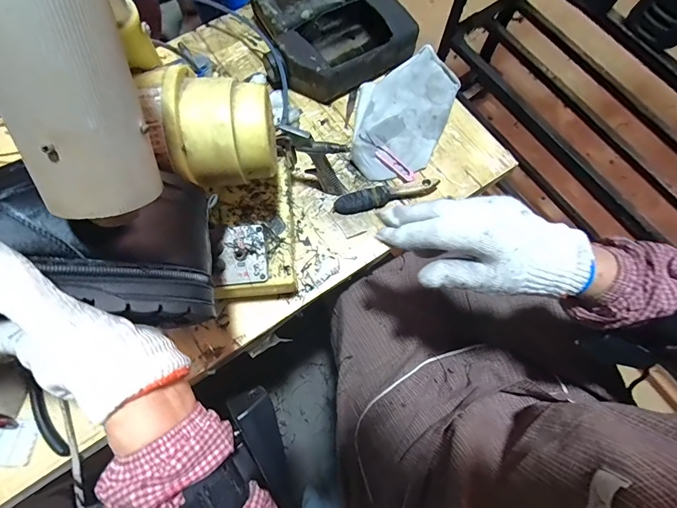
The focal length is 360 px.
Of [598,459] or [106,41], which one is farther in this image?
[598,459]

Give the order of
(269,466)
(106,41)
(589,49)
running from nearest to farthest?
1. (106,41)
2. (269,466)
3. (589,49)

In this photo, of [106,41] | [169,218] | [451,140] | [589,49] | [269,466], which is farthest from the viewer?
[589,49]

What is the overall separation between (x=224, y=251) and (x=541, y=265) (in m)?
0.320

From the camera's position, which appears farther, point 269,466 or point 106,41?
point 269,466

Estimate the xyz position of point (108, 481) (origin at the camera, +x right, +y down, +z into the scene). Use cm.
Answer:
(-13.5, 13.4, 21.1)

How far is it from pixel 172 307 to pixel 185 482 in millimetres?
115

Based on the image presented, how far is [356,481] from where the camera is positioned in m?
0.422

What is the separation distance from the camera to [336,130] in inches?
21.92

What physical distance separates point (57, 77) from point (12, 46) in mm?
18

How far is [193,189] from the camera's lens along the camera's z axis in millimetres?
330

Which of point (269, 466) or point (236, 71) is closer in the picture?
point (269, 466)

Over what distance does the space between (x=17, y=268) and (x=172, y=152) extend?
6.00 inches

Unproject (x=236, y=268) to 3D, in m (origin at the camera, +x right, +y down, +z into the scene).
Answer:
(-0.118, 0.017, 0.416)

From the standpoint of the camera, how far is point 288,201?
1.499 ft

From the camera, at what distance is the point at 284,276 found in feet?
1.388

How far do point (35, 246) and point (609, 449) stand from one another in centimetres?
37.7

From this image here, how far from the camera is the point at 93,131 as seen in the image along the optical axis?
0.184m

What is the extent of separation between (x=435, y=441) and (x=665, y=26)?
2.122ft

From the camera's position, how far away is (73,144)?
0.183 meters

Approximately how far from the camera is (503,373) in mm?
473

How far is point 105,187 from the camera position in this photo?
0.199 m

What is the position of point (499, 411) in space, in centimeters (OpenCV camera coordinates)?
(17.7, 17.3, 39.6)
